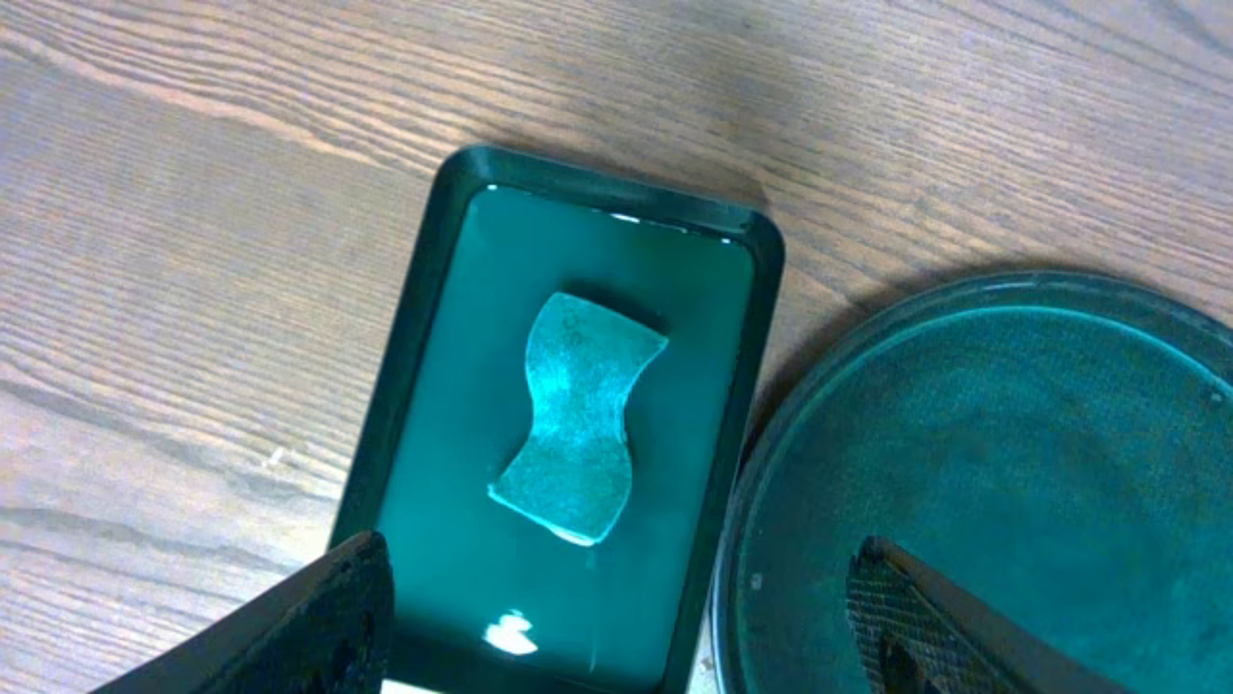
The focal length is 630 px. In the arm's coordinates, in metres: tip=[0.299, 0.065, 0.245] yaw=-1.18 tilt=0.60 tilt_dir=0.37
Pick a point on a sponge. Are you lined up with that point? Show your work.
Sponge: at (575, 419)
Going straight down, the gripper lands at: (612, 477)
Gap right in the image ≈ -0.020 m
Gap up in the image ≈ 0.030 m
Image right, in the arm's axes = (cos(yaw), sin(yaw)) = (cos(-1.18), sin(-1.18)) = (0.381, -0.925)
Image up, in the arm's axes = (-sin(yaw), cos(yaw)) = (0.925, 0.381)
Move = gap right × image right + gap up × image up = -0.020 × (0.381, -0.925) + 0.030 × (0.925, 0.381) = (0.020, 0.030) m
Target = tip + move = (0.299, 0.065) + (0.020, 0.030) = (0.319, 0.095) m
Distance to move = √(0.020² + 0.030²) = 0.036 m
Lined up (within 0.02 m)? 0.036 ≥ 0.02, so no
